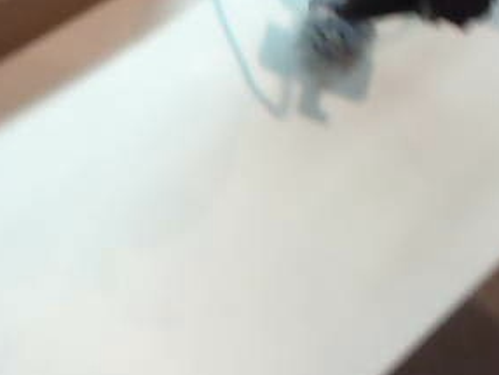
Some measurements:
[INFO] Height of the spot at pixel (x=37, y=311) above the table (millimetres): 0
